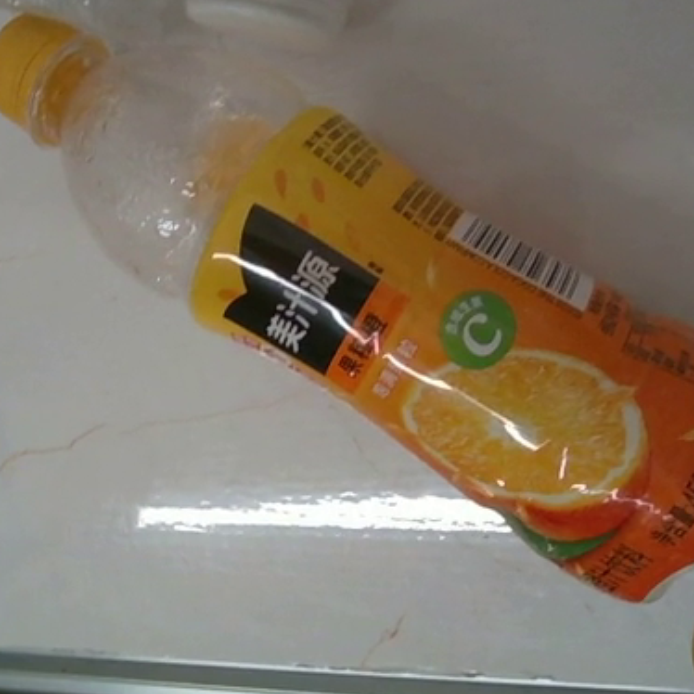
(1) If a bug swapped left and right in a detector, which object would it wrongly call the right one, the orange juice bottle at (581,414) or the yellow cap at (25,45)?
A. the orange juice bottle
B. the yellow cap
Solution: B.
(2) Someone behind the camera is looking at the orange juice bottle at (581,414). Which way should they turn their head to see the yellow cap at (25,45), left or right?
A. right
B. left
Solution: B.
